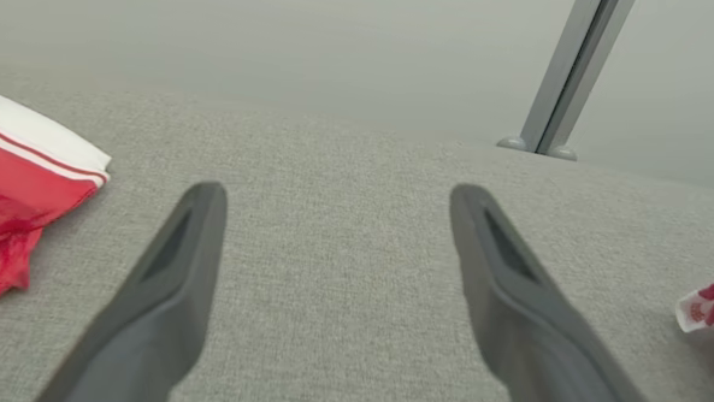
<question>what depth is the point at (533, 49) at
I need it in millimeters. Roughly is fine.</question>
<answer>706 millimeters.</answer>
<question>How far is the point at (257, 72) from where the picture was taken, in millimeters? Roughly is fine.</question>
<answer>734 millimeters.</answer>
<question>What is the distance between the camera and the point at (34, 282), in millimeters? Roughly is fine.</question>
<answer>255 millimeters.</answer>
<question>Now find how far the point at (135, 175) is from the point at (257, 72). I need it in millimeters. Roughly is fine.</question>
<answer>429 millimeters.</answer>
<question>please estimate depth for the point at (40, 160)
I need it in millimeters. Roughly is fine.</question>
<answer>296 millimeters.</answer>
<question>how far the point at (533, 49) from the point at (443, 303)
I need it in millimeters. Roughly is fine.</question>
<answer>508 millimeters.</answer>
